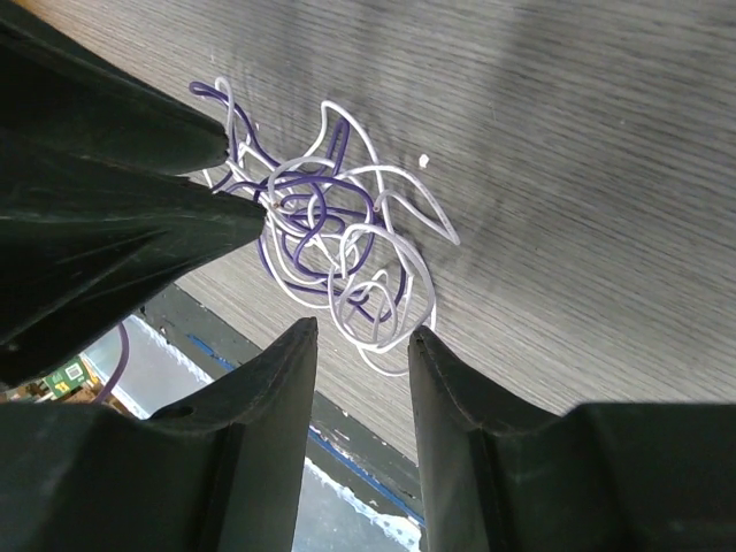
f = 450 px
Estimate, in the real 3D scene, the distance from pixel (520, 217) to pixel (573, 405). I need it in meters.
Answer: The actual distance between pixel (520, 217) and pixel (573, 405) is close to 0.077m.
How far off is pixel (462, 515) from whoever took this picture? I need it in meters.
Answer: Along the camera's viewing axis, pixel (462, 515) is 0.069m out.
What's the distance to pixel (74, 130) from the camera position? I need it in meters.
Answer: By my estimate, pixel (74, 130) is 0.115m from the camera.
How far is pixel (493, 313) from me, looking through this camera? I need it in meters.
Answer: Pixel (493, 313) sits 0.165m from the camera.
Pixel (695, 147) and pixel (520, 217): how much farther off is the second one? I need it in meters.
Answer: How much farther pixel (520, 217) is than pixel (695, 147) from the camera: 0.036m.
depth from camera for pixel (431, 160)
I need it in meters.
Answer: The z-distance from the camera to pixel (431, 160) is 0.145m.
Give the depth of pixel (573, 405) relative to the camera. I need it in meters.
Answer: The distance from the camera to pixel (573, 405) is 0.166m.
distance from pixel (74, 130) to pixel (493, 313)? I need it in meters.
Answer: A string stretched from pixel (74, 130) to pixel (493, 313) would measure 0.141m.
